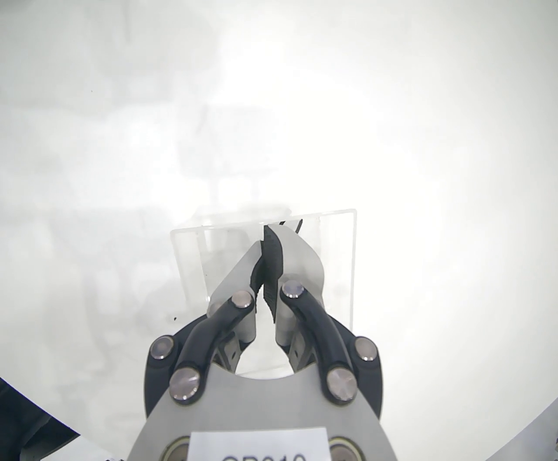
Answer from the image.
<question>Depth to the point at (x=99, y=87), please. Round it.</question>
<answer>around 11 centimetres</answer>
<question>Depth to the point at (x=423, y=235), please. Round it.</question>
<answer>around 17 centimetres</answer>
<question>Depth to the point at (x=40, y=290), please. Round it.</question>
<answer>around 14 centimetres</answer>
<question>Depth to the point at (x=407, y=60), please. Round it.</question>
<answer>around 13 centimetres</answer>
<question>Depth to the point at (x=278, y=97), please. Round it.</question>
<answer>around 13 centimetres</answer>
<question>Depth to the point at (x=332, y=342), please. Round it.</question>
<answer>around 7 centimetres</answer>
